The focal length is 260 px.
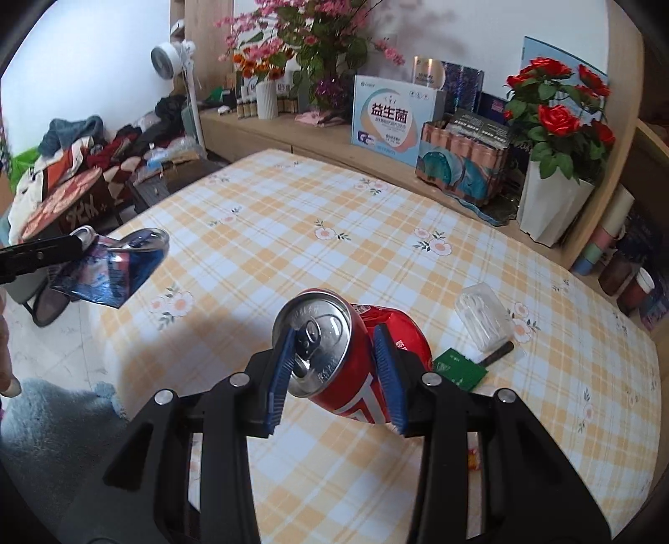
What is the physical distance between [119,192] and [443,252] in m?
1.86

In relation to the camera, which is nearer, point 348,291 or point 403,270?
point 348,291

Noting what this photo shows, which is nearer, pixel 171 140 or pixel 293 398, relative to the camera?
pixel 293 398

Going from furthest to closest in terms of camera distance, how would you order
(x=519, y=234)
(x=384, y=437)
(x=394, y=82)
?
(x=394, y=82) > (x=519, y=234) > (x=384, y=437)

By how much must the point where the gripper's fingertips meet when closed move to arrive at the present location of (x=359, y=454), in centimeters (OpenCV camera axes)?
(2.0, 12.5, 5.0)

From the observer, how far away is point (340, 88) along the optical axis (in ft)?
2.81

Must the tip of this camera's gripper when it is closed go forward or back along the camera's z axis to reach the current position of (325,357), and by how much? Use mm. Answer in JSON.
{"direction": "back", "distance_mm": 22}

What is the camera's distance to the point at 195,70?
1.12 meters

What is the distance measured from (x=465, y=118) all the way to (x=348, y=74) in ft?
1.85

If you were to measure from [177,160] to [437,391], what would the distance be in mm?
1215

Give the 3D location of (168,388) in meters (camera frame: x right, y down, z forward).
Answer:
(-0.173, 0.125, 0.206)

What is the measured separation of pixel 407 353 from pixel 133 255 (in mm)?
172

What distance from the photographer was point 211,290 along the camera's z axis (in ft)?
0.98

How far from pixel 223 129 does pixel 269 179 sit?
984mm

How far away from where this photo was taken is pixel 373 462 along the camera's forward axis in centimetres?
17.4

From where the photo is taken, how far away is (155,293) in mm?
288

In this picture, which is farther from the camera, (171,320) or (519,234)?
(519,234)

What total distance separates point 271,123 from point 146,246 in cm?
108.3

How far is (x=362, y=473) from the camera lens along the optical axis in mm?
167

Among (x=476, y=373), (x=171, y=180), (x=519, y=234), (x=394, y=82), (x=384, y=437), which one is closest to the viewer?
(x=384, y=437)

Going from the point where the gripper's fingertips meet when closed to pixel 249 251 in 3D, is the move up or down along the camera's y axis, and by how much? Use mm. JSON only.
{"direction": "up", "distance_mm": 60}

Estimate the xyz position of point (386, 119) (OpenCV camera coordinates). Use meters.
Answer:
(0.148, -0.424, 0.639)

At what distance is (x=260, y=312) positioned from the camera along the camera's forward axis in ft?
0.93

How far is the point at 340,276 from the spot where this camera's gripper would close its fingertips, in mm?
198

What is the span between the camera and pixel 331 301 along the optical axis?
12.4 centimetres

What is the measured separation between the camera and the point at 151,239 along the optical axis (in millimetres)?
153

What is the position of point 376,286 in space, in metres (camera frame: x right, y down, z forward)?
(0.052, 0.022, 0.316)
